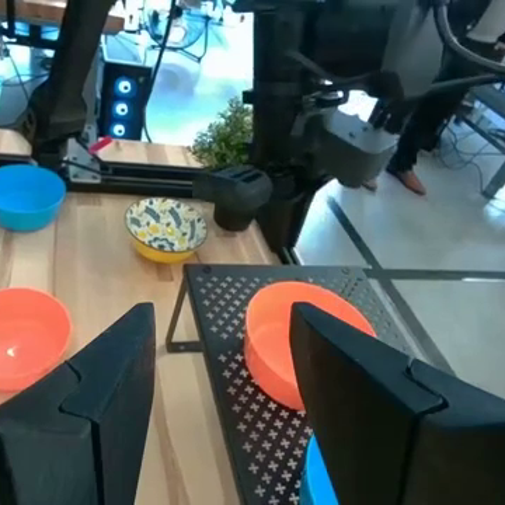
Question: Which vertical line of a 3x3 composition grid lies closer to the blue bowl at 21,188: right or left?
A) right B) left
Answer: B)

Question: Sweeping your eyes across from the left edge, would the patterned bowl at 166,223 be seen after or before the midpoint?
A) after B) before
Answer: B)

